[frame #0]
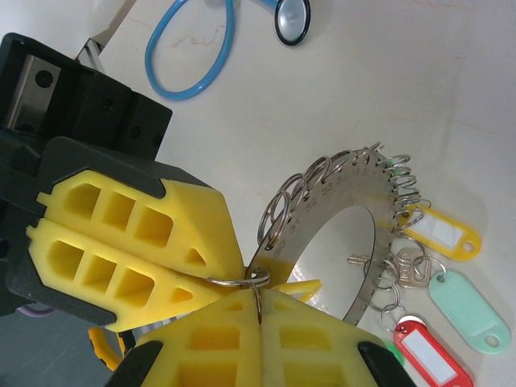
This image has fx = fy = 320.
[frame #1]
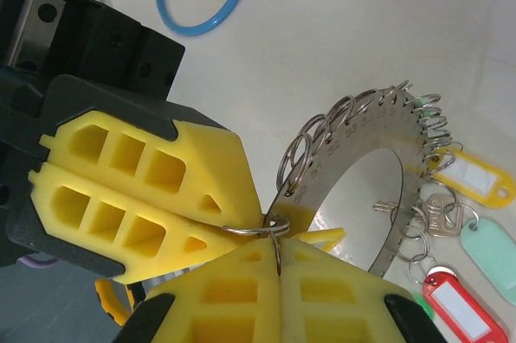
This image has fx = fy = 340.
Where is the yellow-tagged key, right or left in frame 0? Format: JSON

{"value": "right"}

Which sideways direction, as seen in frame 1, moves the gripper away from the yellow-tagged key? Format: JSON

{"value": "left"}

